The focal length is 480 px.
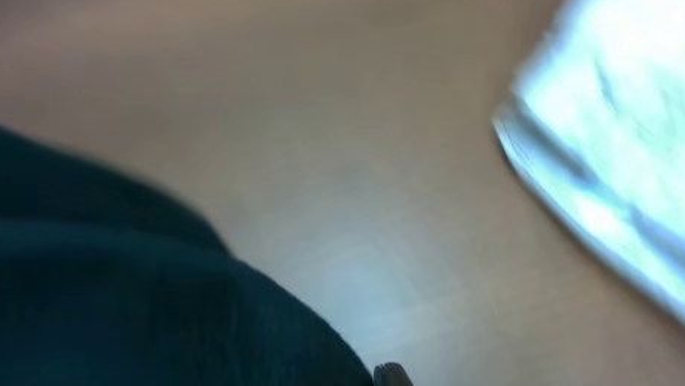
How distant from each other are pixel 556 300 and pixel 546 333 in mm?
24

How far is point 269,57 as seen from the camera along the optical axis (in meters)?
0.42

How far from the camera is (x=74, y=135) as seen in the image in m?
0.40

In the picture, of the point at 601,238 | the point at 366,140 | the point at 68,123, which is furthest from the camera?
the point at 68,123

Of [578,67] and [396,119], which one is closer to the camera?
[578,67]

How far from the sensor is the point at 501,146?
369 mm

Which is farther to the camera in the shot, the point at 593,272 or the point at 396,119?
the point at 396,119

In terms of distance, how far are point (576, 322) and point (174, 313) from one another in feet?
0.88

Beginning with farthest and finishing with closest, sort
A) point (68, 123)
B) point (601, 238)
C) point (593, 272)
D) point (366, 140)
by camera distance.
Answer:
point (68, 123) → point (366, 140) → point (593, 272) → point (601, 238)

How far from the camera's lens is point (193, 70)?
0.42 meters

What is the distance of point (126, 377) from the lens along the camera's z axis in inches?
12.12

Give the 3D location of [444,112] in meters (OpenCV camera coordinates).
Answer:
(0.082, -0.065, 0.386)

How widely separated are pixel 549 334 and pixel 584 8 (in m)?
0.22

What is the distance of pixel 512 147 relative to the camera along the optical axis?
1.134ft

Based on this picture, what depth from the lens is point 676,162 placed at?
27.8 centimetres

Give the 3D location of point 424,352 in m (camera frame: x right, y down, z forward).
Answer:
(0.055, 0.105, 0.310)

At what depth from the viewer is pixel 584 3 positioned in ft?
1.04

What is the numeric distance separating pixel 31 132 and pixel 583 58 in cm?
42.6

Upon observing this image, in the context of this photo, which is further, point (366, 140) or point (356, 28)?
point (356, 28)

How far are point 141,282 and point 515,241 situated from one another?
0.856ft

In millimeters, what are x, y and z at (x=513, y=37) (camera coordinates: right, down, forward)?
(148, -134, 413)

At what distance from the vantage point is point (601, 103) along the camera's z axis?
11.78 inches

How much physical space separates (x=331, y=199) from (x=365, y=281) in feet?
0.22
